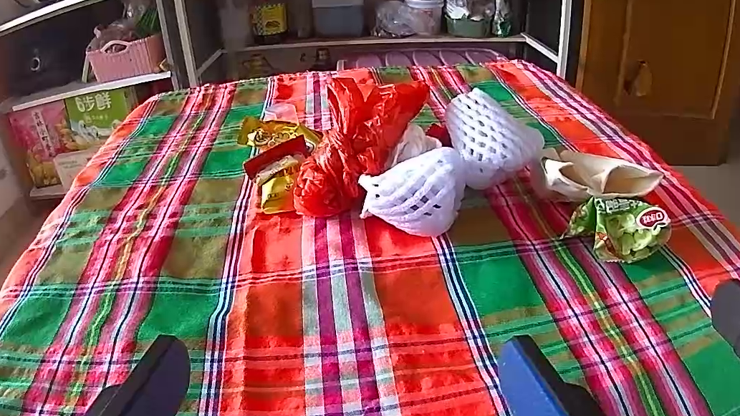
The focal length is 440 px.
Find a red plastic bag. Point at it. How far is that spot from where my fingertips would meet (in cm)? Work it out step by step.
Where the fingertips would meet: pixel (345, 333), depth ≈ 13.1 cm
Red plastic bag: pixel (369, 127), depth ≈ 28.7 cm
Ahead = object depth - fingertip depth = 28.7 - 13.1 = 15.6 cm
Right of the fingertips ≈ 1.5 cm
Down from the fingertips ≈ -9.5 cm
Total distance = sqrt(ahead^2 + right^2 + down^2) = sqrt(15.6^2 + 1.5^2 + (-9.5)^2) = 18.3 cm
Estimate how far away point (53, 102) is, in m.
1.124
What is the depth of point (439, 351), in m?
0.215
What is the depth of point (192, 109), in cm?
52.5
